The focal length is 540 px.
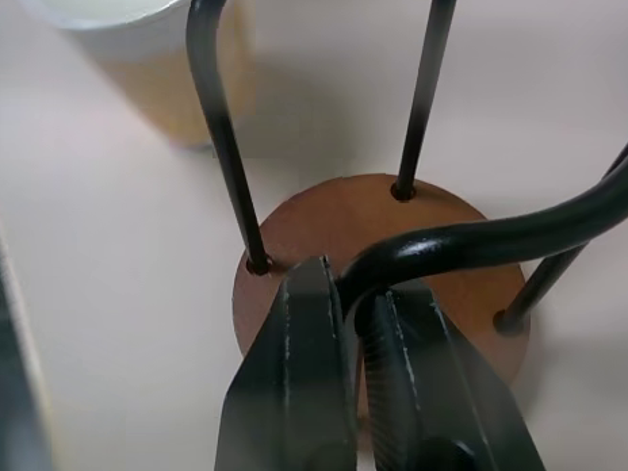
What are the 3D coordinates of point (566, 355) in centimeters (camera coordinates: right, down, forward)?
(8.7, 4.1, 18.7)

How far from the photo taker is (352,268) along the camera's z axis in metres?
0.081

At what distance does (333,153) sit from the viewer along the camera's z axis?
0.229m

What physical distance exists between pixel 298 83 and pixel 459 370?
200mm

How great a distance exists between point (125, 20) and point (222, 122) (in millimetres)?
85

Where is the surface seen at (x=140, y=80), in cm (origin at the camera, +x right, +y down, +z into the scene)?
(-6.4, -5.7, 19.2)

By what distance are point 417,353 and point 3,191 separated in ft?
0.788

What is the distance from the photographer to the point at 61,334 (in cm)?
21.7

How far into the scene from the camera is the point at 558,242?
6.9cm

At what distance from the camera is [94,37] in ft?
0.554

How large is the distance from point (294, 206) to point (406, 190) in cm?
4.0

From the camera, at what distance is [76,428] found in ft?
0.665

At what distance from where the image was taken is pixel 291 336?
0.069 metres

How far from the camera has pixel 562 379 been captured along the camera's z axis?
18.5 centimetres

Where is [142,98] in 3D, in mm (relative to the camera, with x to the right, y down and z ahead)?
(-66, -53, 203)

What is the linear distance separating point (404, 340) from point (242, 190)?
0.256 feet

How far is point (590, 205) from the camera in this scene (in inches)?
2.68
